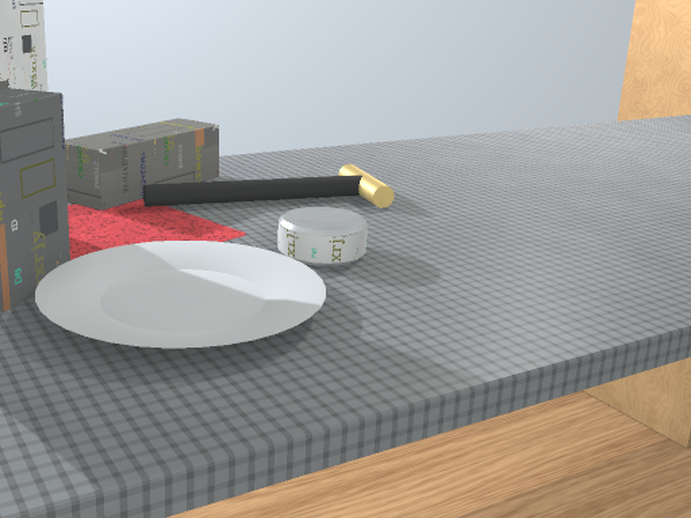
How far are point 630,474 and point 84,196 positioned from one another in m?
1.450

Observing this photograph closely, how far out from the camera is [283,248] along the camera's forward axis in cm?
78.1

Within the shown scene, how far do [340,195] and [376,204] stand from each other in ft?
0.177

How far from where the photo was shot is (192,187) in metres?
0.922

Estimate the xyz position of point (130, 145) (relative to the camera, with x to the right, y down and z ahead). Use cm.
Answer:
(-24.0, -12.7, 91.1)

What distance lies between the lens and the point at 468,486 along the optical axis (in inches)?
71.00

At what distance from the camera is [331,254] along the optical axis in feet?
2.504

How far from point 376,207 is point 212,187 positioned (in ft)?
0.625

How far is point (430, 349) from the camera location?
0.616m

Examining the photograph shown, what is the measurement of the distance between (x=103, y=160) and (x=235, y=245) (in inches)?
8.61

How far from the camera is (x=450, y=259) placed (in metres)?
0.810

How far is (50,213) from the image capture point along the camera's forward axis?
66.8 centimetres

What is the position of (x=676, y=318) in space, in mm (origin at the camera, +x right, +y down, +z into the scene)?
(268, 48, 702)

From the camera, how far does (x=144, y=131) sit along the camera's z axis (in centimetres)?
97.5
